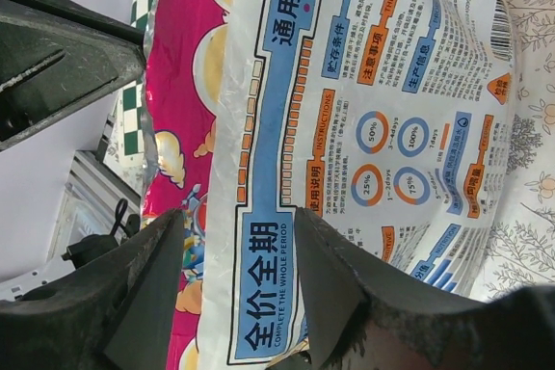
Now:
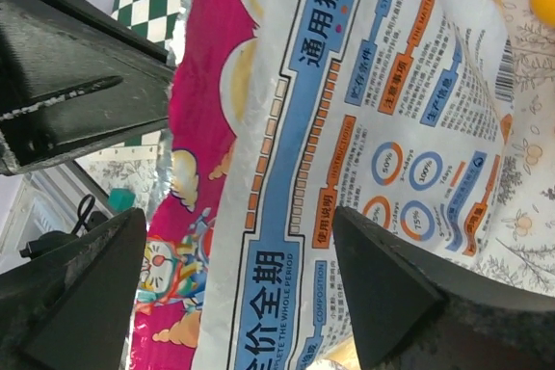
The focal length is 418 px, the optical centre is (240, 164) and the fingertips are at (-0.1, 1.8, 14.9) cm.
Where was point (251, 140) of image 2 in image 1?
[233, 119]
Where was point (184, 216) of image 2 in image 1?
[175, 192]
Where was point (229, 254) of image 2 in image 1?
[224, 227]
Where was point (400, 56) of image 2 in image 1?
[374, 28]
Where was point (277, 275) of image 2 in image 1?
[272, 244]
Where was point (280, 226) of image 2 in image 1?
[272, 199]
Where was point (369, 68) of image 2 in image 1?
[343, 42]
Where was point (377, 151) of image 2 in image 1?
[360, 121]
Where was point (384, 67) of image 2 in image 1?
[360, 40]
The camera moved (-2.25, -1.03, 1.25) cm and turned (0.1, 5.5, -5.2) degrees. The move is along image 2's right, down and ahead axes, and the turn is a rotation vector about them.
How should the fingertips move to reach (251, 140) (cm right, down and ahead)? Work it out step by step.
Match in image 1: (233, 119)
Lens distortion: small
Corrected for the turn = (233, 119) rotated by (-0.1, -5.5, 5.2) degrees = (197, 117)
Disparity in x = 197 - 251 = -54 px
Pixels from centre = 197 - 240 = -43 px
Depth = (focal length * move right - pixels from centre * move ahead) / disparity = (418 * (-2.25) - (-43) * 1.25) / (-54) = (-940.5 - (-53.75)) / (-54) = -886.75 / (-54) = 16.4 cm
Right of the camera = (x - centre x) * depth / focal length = (251 - 240) * 16.4 / 418 = 0.4 cm
Down from the camera = (y - centre y) * depth / focal length = (140 - 164) * 16.4 / 418 = -0.9 cm
From the fingertips = (right, down, depth) - fingertips = (0.4, -0.9, 16.4) - (-0.1, 1.8, 14.9) = (0.5, -2.7, 1.5) cm
Between the fingers? no
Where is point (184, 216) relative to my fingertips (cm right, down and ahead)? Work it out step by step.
Match in image 1: (175, 192)
Lens distortion: small
Corrected for the turn = (175, 192) rotated by (-0.1, -5.5, 5.2) degrees = (131, 185)
Disparity in x = 131 - 184 = -53 px
Pixels from centre = 131 - 240 = -109 px
Depth = (focal length * move right - pixels from centre * move ahead) / disparity = (418 * (-2.25) - (-109) * 1.25) / (-53) = (-940.5 - (-136.25)) / (-53) = -804.25 / (-53) = 15.2 cm
Right of the camera = (x - centre x) * depth / focal length = (184 - 240) * 15.2 / 418 = -2.0 cm
Down from the camera = (y - centre y) * depth / focal length = (216 - 164) * 15.2 / 418 = 1.9 cm
From the fingertips = (right, down, depth) - fingertips = (-2.0, 1.9, 15.2) - (-0.1, 1.8, 14.9) = (-1.9, 0.1, 0.3) cm
Between the fingers? yes
